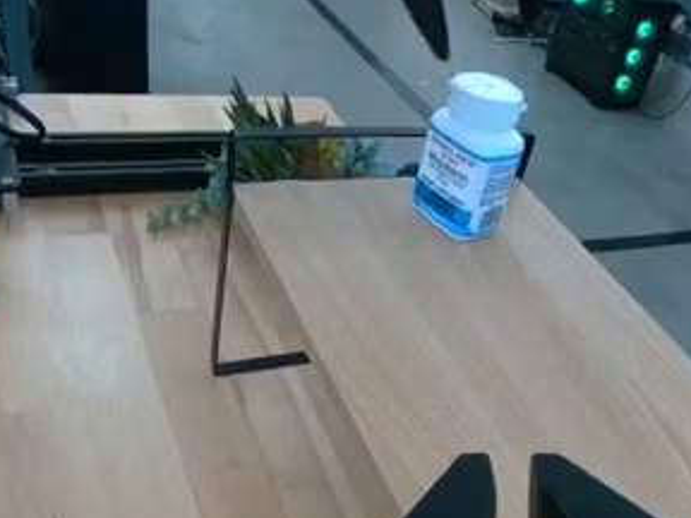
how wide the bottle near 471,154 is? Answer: Approx. 2.2in.
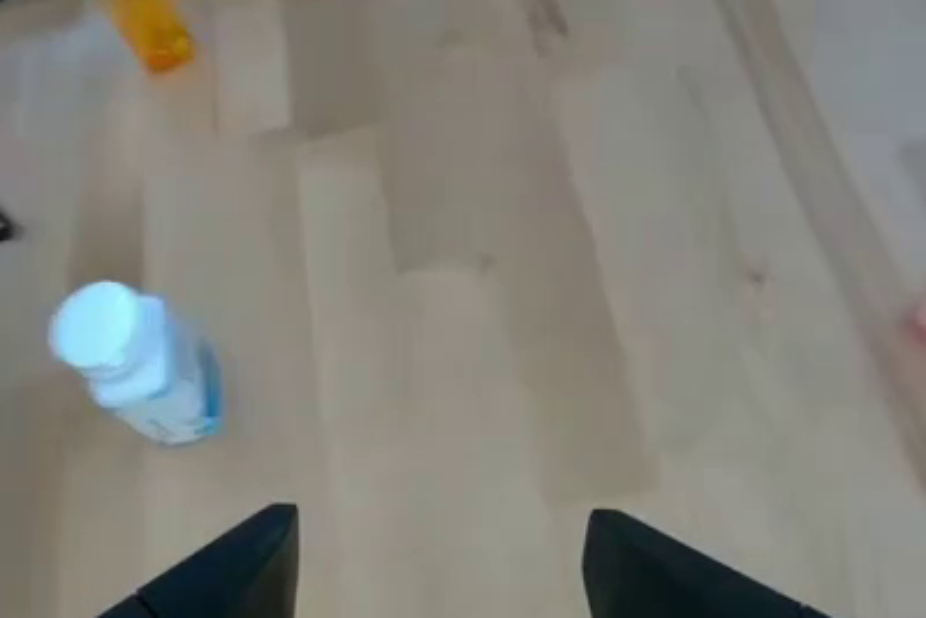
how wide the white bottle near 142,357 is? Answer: Approx. 2.0in.
